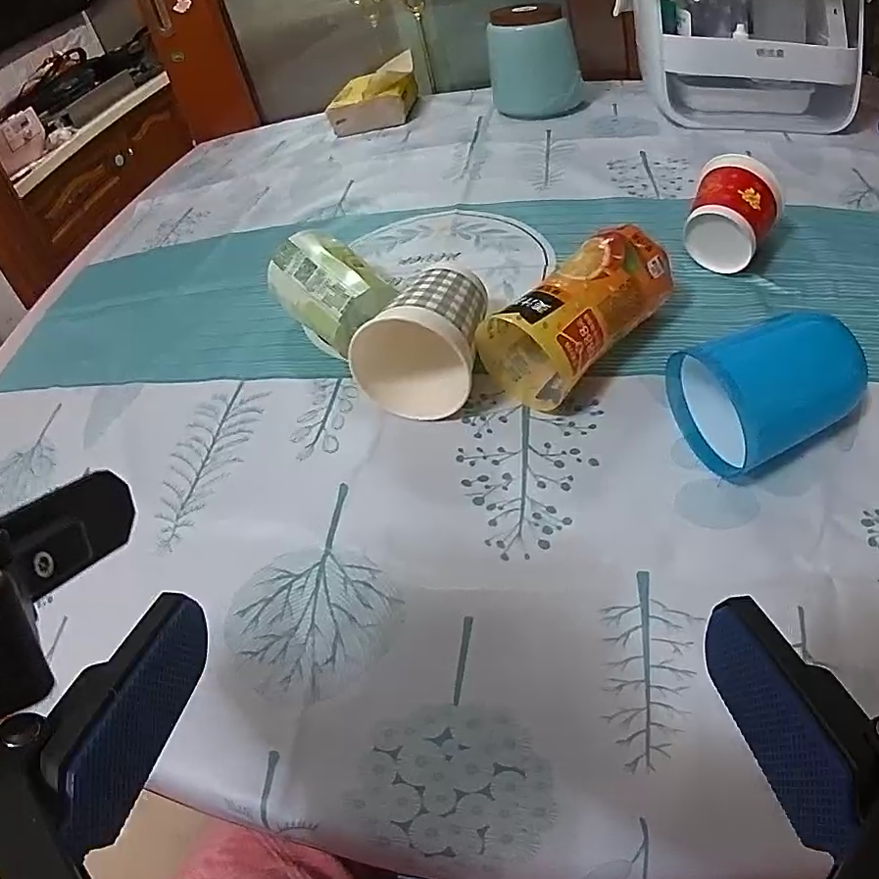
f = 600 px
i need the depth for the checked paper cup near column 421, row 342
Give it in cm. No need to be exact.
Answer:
34
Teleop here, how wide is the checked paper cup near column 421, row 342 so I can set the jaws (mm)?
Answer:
70
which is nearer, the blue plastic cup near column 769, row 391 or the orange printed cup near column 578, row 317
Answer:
blue plastic cup
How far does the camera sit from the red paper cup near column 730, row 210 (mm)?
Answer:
377
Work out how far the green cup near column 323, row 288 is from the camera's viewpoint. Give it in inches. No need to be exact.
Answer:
16
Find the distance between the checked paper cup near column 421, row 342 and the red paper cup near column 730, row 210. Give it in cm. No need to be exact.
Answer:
24
